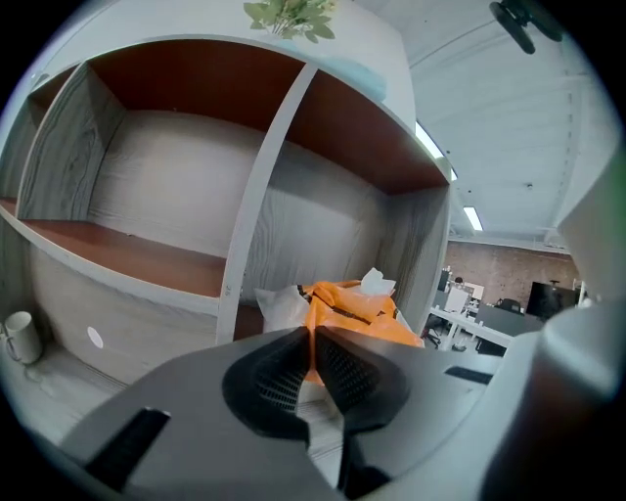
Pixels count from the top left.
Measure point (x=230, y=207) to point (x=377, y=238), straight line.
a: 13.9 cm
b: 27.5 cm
b
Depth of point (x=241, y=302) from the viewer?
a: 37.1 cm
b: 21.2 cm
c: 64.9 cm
b
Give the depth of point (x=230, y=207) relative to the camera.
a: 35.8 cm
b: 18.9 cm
b
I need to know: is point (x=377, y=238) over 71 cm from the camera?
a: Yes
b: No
b
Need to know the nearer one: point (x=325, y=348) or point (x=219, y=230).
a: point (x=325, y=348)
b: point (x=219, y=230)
a
